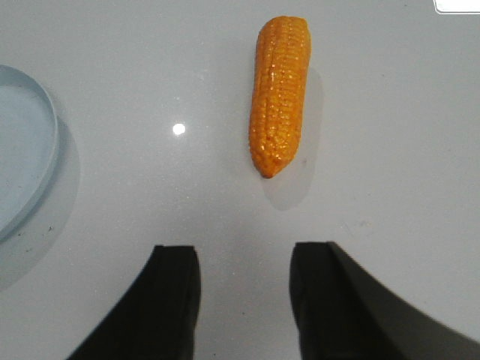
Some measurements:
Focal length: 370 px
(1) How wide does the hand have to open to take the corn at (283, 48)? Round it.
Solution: The physical width of the corn at (283, 48) comes out to 4 centimeters.
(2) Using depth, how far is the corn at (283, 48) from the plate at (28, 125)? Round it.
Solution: A string stretched from the corn at (283, 48) to the plate at (28, 125) would measure 22 centimeters.
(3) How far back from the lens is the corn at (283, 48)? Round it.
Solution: Looking through the camera, the corn at (283, 48) is about 28 centimeters away.
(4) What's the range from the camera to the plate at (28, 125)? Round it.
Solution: The plate at (28, 125) appears at a camera distance of 32 centimeters.
